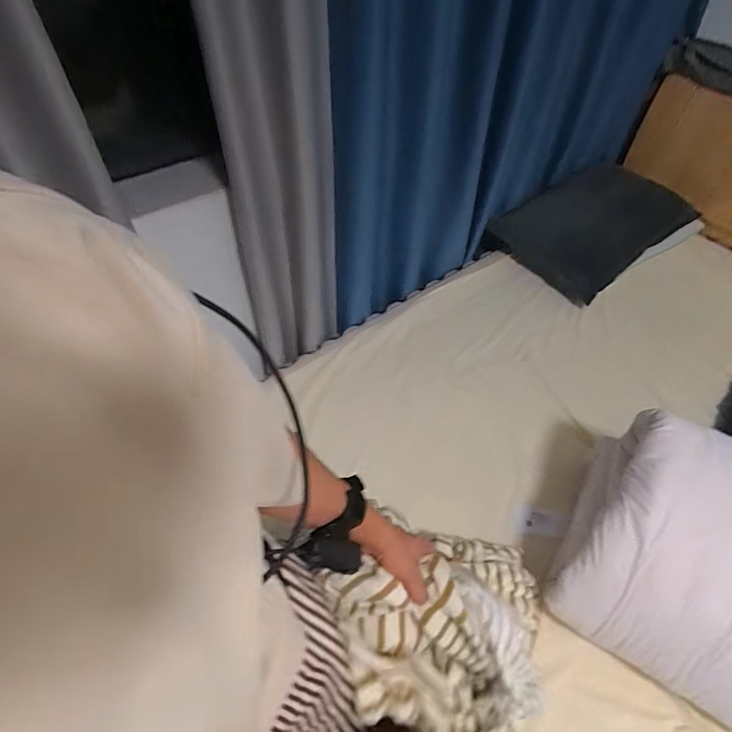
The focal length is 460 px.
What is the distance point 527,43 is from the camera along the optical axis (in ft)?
4.199

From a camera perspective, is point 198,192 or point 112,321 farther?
point 198,192

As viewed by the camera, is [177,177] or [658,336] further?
[658,336]

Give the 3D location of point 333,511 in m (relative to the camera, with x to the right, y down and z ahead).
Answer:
(-0.037, 0.163, 0.508)

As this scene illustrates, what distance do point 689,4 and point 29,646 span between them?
7.340 feet

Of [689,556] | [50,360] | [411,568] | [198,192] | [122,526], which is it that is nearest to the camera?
[50,360]

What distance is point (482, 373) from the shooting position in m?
1.383

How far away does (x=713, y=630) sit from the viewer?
2.382 ft

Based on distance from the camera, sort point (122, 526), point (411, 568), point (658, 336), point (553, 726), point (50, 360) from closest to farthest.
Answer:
point (50, 360)
point (122, 526)
point (411, 568)
point (553, 726)
point (658, 336)

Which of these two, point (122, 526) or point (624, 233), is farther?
point (624, 233)

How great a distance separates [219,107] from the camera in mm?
802

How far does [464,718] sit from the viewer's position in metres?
0.695

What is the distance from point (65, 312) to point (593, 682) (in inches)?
42.50

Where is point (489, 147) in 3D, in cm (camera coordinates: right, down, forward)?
(37.9, -67.3, 139.9)

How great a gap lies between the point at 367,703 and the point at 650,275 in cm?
159.3

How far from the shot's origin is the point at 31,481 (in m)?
0.148

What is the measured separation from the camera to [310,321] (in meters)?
1.473

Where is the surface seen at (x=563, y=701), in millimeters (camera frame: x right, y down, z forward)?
(368, 626, 848)

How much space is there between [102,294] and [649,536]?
869 mm

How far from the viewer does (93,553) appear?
6.76 inches

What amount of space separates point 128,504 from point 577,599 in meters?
0.863

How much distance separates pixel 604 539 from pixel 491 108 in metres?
1.142

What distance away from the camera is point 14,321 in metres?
0.143
